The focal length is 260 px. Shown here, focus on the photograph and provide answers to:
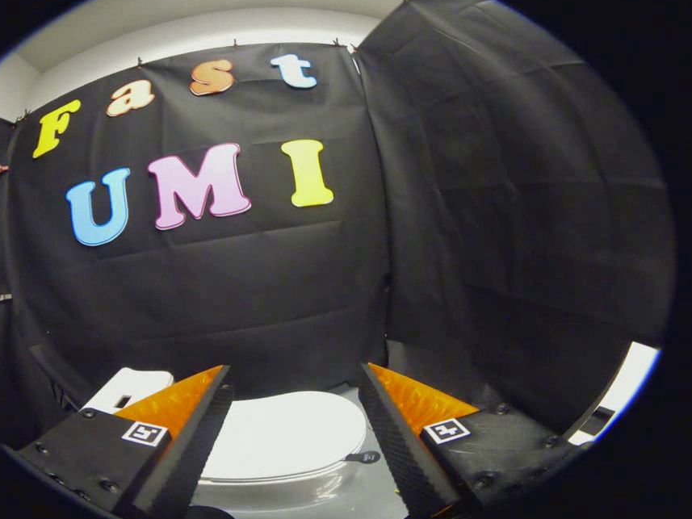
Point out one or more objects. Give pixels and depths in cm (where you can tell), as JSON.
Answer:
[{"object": "booth wall", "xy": [226, 302], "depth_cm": 85.6}, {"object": "bowl", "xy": [299, 495]}, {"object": "tank", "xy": [129, 386], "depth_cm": 44.0}, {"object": "toilet lid", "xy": [287, 435], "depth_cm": 48.8}]

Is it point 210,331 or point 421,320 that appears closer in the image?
point 210,331

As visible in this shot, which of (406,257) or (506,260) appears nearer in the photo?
(506,260)

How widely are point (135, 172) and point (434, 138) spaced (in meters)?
1.117

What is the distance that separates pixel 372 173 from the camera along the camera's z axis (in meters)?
1.085

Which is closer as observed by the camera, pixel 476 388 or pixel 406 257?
pixel 476 388

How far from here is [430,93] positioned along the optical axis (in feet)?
2.513

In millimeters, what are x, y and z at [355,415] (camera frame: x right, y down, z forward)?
(44, 442, 555)

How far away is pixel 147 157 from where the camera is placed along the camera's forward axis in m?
0.719

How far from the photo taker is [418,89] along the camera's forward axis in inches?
31.90

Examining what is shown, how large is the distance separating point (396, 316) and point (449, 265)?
1.354 feet

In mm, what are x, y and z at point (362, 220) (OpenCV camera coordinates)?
(73, -182, 1081)

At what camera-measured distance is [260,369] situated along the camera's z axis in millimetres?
931

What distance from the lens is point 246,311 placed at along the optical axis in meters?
0.887

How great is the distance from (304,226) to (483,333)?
0.789 metres

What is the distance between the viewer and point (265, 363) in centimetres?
93.6

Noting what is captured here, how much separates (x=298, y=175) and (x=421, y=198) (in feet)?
1.598

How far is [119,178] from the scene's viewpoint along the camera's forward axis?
0.675 metres
